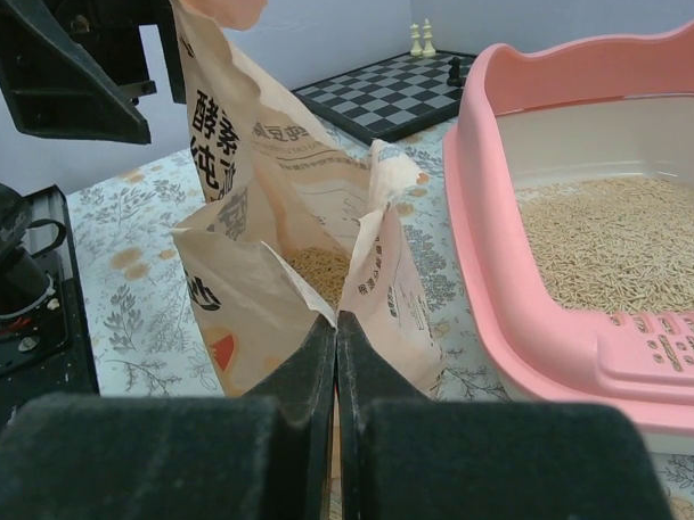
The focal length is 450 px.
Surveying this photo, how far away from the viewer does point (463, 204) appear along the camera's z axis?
1.165 ft

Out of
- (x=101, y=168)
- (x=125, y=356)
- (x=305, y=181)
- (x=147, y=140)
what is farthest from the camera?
(x=101, y=168)

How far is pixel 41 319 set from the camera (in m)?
0.462

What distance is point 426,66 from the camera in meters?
0.817

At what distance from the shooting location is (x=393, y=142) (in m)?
0.646

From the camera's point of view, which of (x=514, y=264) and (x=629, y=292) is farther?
(x=629, y=292)

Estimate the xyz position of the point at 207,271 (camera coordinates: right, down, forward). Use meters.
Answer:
(-0.052, 0.004, 0.167)

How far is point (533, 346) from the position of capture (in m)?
0.234

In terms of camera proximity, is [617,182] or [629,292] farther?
[617,182]

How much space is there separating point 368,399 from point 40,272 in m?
0.523

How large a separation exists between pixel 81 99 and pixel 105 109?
1.6 centimetres

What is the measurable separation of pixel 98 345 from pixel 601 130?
55.3cm

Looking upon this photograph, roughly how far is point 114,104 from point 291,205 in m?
0.107

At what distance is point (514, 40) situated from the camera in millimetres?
743

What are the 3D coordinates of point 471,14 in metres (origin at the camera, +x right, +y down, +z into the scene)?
(0.221, -0.438, 0.795)

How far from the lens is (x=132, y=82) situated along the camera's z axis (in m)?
0.310

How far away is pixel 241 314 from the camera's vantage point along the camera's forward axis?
172 millimetres

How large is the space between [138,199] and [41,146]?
0.641ft

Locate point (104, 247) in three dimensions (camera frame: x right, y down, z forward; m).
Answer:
(-0.307, -0.016, 0.559)

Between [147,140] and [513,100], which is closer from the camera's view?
[147,140]

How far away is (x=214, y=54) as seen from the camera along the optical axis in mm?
194

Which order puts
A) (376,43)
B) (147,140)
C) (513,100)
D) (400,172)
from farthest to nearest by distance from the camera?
(376,43), (513,100), (147,140), (400,172)

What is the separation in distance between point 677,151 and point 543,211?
0.146 m
